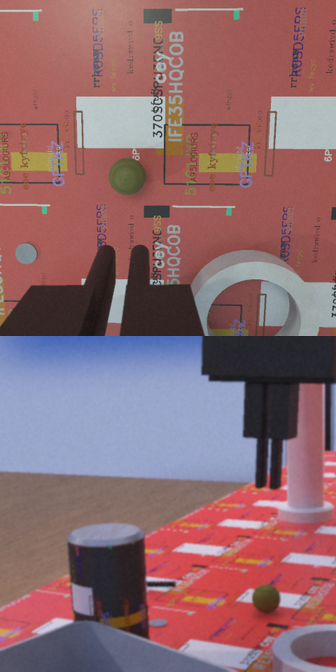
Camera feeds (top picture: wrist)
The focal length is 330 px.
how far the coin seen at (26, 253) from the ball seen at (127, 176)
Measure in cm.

Roughly 12.1 centimetres in a straight line.

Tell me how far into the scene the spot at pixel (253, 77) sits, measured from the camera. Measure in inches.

I'd estimate 10.5 inches.

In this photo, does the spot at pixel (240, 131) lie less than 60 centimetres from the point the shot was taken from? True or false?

true

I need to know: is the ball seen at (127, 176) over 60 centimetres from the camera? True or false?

false

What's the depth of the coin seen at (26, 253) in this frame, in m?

I'd say 0.280 metres.

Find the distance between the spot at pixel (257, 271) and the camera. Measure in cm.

Depth: 26.4 centimetres.

